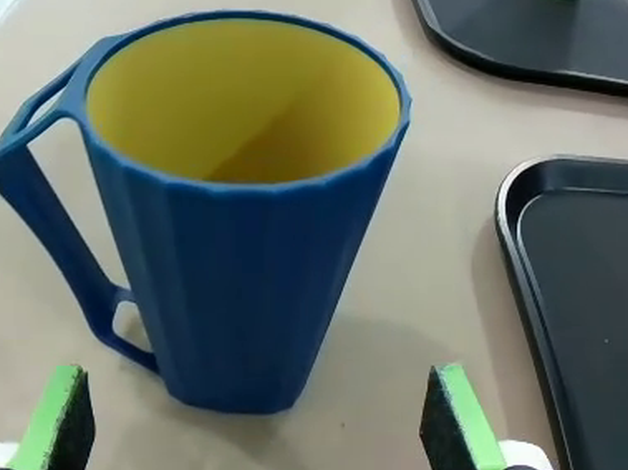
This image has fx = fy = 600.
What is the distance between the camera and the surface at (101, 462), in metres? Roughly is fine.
0.18 metres
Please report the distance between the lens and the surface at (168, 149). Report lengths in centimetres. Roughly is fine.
18 centimetres
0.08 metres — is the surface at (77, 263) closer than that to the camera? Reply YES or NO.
NO
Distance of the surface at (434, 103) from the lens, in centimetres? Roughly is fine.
35 centimetres
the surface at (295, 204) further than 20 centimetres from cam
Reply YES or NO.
NO
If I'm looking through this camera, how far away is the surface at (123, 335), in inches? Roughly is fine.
9 inches
